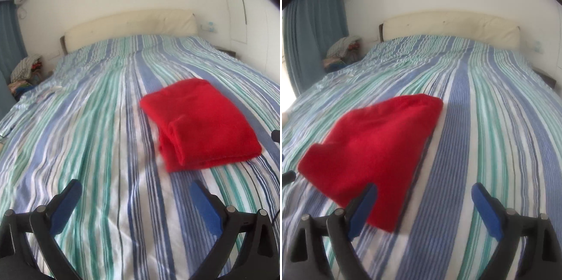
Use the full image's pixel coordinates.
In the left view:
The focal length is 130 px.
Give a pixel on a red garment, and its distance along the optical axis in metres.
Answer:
(199, 122), 0.196 metres

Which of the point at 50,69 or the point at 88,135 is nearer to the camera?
the point at 88,135

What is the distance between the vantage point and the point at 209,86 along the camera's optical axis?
0.879 ft

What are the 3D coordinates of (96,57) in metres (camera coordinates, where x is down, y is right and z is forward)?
(-0.798, -0.408, 1.048)

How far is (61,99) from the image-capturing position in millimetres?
460

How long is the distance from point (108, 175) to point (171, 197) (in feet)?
0.317

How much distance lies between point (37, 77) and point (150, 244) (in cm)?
220.5

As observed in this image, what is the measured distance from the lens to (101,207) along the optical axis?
156mm

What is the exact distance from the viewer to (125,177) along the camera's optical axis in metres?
0.185

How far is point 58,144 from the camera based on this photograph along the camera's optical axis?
0.261 metres

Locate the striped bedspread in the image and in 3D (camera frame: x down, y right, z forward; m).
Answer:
(97, 137), at (-0.005, -0.083, 0.254)

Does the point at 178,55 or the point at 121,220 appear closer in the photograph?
the point at 121,220

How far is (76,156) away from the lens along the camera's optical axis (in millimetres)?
225

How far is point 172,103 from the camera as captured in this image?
0.244m

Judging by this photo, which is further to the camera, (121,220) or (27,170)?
(27,170)

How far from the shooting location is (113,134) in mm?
253

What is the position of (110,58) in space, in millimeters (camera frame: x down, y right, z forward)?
(-676, -238, 936)

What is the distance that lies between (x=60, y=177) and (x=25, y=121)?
0.439m

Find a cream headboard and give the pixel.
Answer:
[130, 25]

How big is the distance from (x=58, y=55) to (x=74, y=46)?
0.386 meters
